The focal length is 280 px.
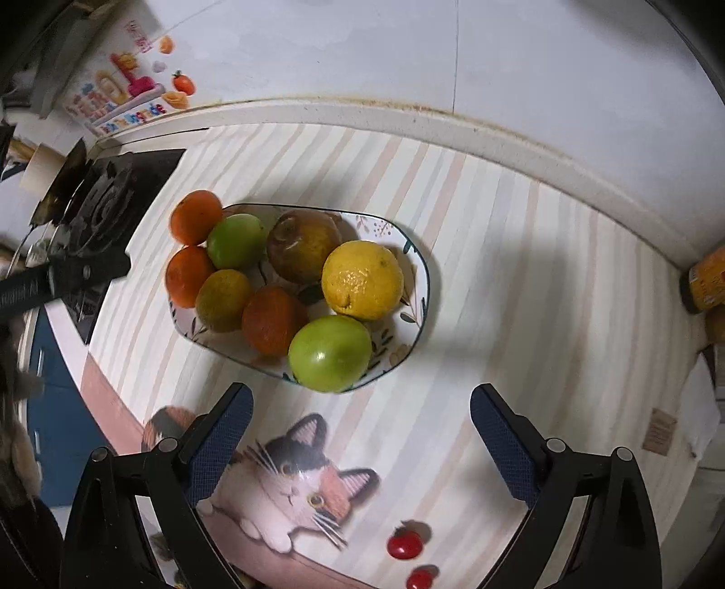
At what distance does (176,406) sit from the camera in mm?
255

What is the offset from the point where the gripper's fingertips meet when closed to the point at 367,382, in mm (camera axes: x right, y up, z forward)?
(4, -19, 74)

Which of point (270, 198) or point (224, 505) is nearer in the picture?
point (224, 505)

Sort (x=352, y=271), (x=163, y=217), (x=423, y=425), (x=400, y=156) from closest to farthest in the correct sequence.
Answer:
(x=352, y=271)
(x=423, y=425)
(x=400, y=156)
(x=163, y=217)

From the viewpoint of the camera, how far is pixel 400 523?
7.57 inches

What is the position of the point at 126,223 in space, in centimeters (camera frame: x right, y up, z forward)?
(-42.7, 15.5, 35.9)

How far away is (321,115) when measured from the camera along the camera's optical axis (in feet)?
1.016

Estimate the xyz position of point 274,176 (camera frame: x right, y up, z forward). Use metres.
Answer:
(-0.109, 0.166, 0.315)

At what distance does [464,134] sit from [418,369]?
258mm

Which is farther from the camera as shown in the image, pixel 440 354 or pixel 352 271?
pixel 440 354

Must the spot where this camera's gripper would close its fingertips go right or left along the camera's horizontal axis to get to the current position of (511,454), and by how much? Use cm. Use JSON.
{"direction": "right", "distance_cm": 4.9}

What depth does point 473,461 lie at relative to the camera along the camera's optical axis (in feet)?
0.654

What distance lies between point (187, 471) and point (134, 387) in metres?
0.332

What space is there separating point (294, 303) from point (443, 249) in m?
0.145

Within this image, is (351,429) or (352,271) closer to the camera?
(352,271)

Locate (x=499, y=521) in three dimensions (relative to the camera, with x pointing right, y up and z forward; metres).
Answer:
(0.126, -0.194, 0.176)

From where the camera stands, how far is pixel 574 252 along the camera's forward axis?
0.230 m

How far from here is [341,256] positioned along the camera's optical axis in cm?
19.4

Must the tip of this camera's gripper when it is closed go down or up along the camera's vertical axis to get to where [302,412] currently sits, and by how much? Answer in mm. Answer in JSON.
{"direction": "down", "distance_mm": 56}

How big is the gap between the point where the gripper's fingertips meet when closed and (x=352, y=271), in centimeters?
8.5

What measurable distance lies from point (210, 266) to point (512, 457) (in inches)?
10.72

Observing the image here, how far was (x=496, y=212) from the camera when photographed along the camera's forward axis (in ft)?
0.839

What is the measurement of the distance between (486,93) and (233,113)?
1.250ft

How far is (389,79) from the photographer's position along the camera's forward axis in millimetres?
231

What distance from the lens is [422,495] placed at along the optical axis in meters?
0.197

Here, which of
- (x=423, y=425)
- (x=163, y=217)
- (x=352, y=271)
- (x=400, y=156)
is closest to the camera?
(x=352, y=271)

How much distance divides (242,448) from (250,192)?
0.296 m
